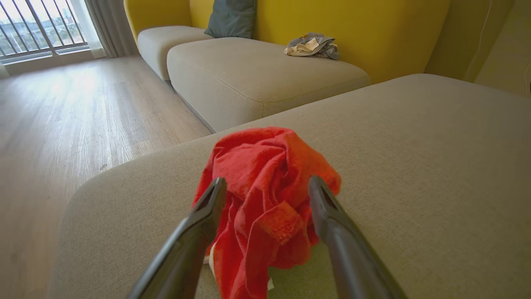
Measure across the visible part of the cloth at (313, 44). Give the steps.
Real size ≈ 18.4 cm
Edge pixels: (289, 42), (337, 47)
Apparent size = √((337 − 289)² + (47 − 42)²) = 48 px
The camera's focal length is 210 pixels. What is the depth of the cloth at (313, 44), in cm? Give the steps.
Depth = focal length × real size / apparent size = 210 × 18.4 / 48 = 80.5 cm
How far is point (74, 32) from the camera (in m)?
2.340
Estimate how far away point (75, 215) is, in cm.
26.8
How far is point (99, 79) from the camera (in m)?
1.798
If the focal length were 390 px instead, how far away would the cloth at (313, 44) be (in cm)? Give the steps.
Depth = focal length × real size / apparent size = 390 × 18.4 / 48 = 149.5 cm
